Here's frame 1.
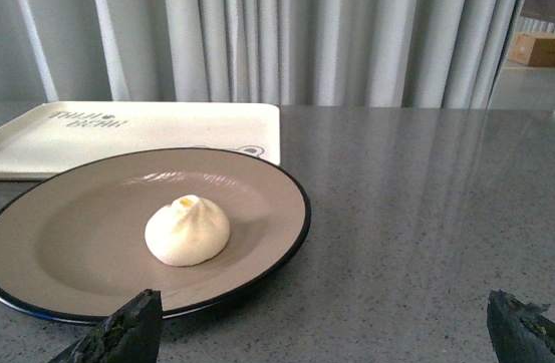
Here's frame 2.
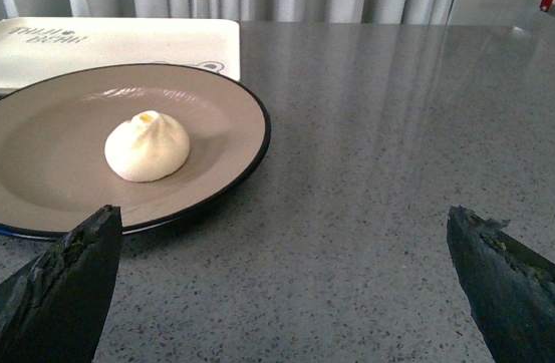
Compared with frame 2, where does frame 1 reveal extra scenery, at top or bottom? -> Top
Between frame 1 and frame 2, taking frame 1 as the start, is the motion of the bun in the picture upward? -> Yes
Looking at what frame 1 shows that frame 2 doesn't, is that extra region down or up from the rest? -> Up
